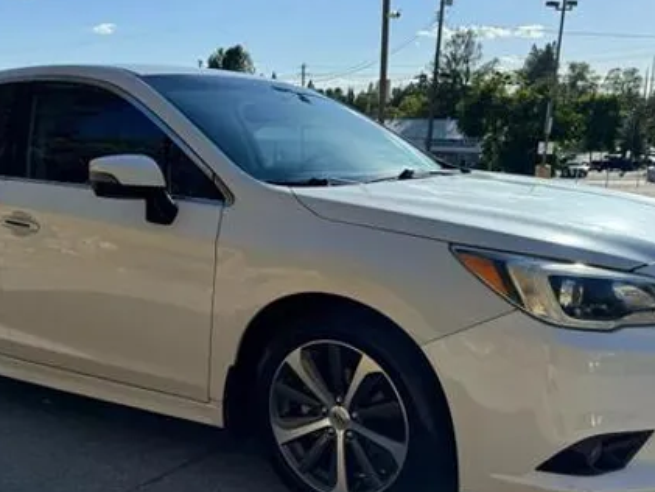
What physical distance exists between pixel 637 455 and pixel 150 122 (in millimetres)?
2309

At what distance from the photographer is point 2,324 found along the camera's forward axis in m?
3.97

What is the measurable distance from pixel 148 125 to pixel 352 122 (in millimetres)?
1243

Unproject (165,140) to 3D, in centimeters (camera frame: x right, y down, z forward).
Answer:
(-68, -44, 347)

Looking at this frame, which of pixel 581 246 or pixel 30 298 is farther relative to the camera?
pixel 30 298

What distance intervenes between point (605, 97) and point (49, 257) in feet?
267

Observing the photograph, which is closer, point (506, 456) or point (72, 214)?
point (506, 456)

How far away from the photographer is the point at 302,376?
10.1ft

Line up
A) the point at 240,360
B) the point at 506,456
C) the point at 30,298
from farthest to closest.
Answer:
the point at 30,298 > the point at 240,360 > the point at 506,456

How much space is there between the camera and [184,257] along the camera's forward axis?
3.27m

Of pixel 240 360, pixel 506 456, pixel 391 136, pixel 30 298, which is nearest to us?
pixel 506 456

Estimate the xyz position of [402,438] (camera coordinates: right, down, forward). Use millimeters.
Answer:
(264, 679, 2879)

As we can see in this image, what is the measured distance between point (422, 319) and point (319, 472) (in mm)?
807

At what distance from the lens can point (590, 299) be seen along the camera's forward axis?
2586 mm

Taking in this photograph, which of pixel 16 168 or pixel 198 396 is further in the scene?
pixel 16 168

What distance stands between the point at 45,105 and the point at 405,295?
2.18 meters

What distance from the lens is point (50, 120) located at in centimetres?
395

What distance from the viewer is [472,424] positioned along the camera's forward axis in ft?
8.85

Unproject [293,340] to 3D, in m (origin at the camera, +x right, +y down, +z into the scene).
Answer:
(-0.13, 0.35, 3.06)

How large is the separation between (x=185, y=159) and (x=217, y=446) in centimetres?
139

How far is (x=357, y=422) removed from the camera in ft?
9.79

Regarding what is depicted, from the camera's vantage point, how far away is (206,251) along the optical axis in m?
3.22

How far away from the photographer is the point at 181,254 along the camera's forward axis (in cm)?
328
